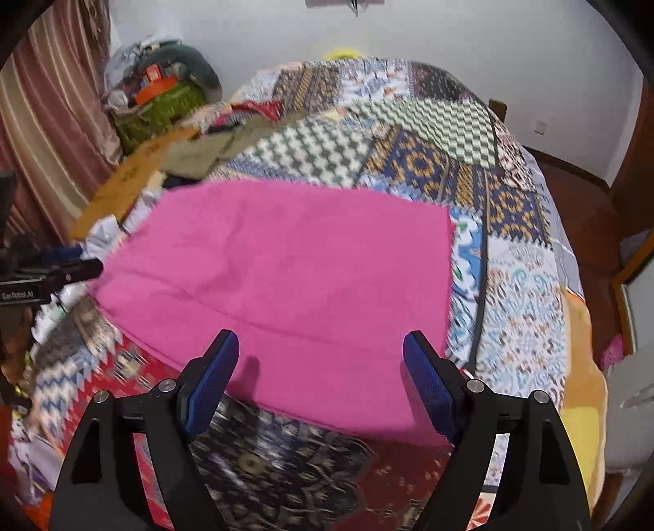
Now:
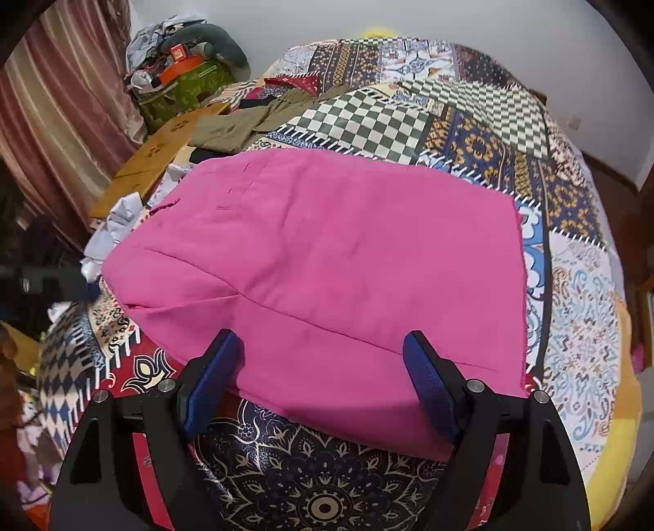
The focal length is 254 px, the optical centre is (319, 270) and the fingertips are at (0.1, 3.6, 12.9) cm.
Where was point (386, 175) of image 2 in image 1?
[325, 197]
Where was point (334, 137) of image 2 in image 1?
[284, 164]
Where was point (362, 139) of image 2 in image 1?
[309, 166]
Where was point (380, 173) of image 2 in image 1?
[320, 196]
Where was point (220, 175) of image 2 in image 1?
[184, 204]
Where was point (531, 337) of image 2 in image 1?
[463, 334]
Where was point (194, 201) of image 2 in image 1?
[163, 228]
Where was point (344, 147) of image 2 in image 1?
[293, 173]
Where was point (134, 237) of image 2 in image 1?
[112, 260]
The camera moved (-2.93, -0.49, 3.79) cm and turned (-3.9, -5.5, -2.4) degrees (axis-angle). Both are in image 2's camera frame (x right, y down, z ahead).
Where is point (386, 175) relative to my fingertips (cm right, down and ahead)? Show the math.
Same point in image 1: (325, 197)
Lens distortion: too large to triangulate
Depth by eye ≈ 19.6 cm
Right of the camera ≈ 5.6 cm
Down from the camera ≈ -8.0 cm
Offset = (right, down, depth) - fingertips = (5.6, -8.0, 19.6) - (0.1, 3.6, 12.9) = (5.5, -11.6, 6.7) cm
Would closing now pinch that exact spot? no
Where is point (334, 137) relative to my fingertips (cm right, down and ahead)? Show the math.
Same point in image 1: (284, 164)
Lens distortion: too large to triangulate
Depth by eye ≈ 27.8 cm
Right of the camera ≈ 1.8 cm
Down from the camera ≈ -16.3 cm
Offset = (right, down, depth) - fingertips = (1.8, -16.3, 27.8) - (0.1, 3.6, 12.9) = (1.7, -19.9, 14.9) cm
Would closing now pinch that exact spot? no
